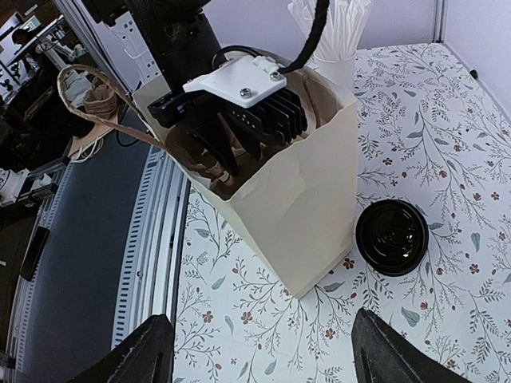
(1) In this wrist-cam shot, is the bag at (291, 211) on the left or the right side of the fingers?
Solution: right
